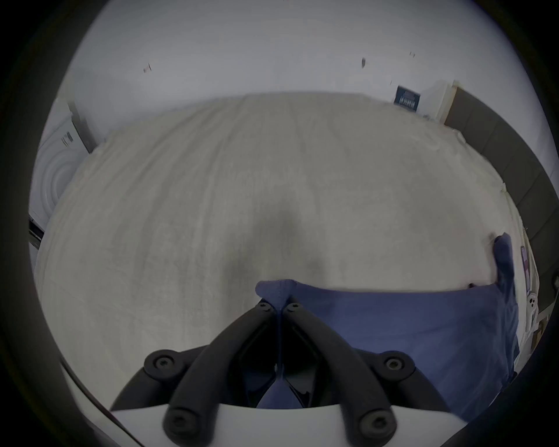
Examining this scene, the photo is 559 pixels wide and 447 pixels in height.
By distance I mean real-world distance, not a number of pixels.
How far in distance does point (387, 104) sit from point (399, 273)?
31.37 inches

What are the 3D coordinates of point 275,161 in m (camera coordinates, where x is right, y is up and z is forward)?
(-0.006, 0.091, 0.227)

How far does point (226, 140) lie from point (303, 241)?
9.21 inches

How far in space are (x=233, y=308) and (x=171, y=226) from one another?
4.77 inches

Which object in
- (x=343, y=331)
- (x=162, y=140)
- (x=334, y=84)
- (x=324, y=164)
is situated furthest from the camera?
(x=334, y=84)

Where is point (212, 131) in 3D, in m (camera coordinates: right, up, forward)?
(-0.143, 0.196, 0.297)

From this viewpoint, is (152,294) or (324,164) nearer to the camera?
(152,294)

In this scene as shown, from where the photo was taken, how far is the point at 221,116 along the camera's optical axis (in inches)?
13.93

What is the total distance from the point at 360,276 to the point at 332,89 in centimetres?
80.0

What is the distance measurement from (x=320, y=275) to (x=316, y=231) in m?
0.04

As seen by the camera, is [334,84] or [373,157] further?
[334,84]

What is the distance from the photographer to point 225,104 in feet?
1.43

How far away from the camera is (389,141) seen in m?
0.28

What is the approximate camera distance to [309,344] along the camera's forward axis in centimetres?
6.0

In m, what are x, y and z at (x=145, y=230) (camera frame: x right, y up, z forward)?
(-0.172, -0.008, 0.166)

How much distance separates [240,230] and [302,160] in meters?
0.14

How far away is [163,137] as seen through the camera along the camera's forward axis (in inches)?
12.59

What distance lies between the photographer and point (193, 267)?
14.4cm

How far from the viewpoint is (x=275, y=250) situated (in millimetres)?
154

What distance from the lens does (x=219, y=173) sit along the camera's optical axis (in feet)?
0.70

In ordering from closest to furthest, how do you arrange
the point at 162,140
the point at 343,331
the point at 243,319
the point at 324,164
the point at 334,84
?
the point at 243,319
the point at 343,331
the point at 324,164
the point at 162,140
the point at 334,84

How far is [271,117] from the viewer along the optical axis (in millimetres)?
330

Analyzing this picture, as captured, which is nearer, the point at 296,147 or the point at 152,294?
the point at 152,294
